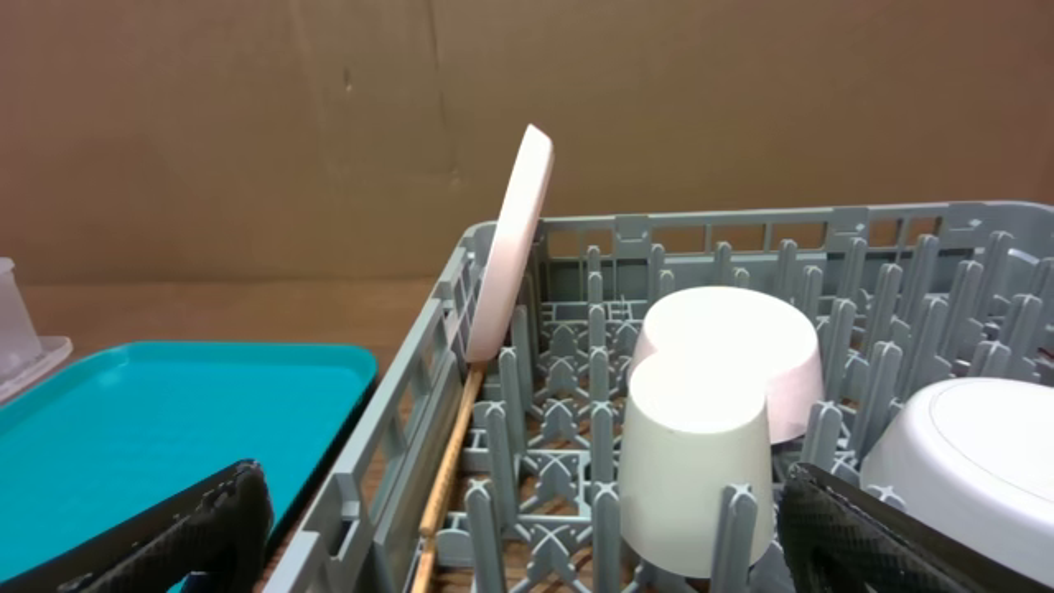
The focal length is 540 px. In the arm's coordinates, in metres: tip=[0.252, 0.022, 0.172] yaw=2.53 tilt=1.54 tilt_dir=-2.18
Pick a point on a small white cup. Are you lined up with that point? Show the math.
Small white cup: pixel (697, 425)
Spot straight below the gripper: below the image
Gap right in the image ≈ 0.066 m
Gap up in the image ≈ 0.101 m
Image right, in the arm's axes = (cos(yaw), sin(yaw)) = (cos(2.53), sin(2.53)) = (-0.819, 0.574)
Image up, in the arm's axes = (-sin(yaw), cos(yaw)) = (-0.574, -0.819)
Move = gap right × image right + gap up × image up = 0.066 × (-0.819, 0.574) + 0.101 × (-0.574, -0.819) = (-0.112, -0.045) m
Target = tip + move = (0.252, 0.022) + (-0.112, -0.045) = (0.140, -0.023) m
Length of the move = √((-0.112)² + (-0.045)²) = 0.121 m
Lined up (within 0.02 m)? 0.121 ≥ 0.02, so no
